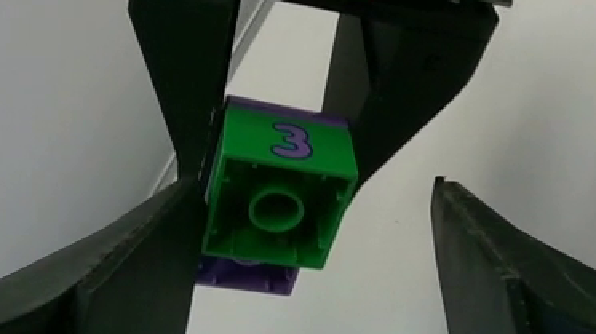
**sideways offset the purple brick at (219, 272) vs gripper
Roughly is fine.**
left: 3 cm

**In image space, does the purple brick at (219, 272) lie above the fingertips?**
no

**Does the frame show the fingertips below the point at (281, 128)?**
yes

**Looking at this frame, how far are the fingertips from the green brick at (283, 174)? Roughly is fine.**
about 1 cm

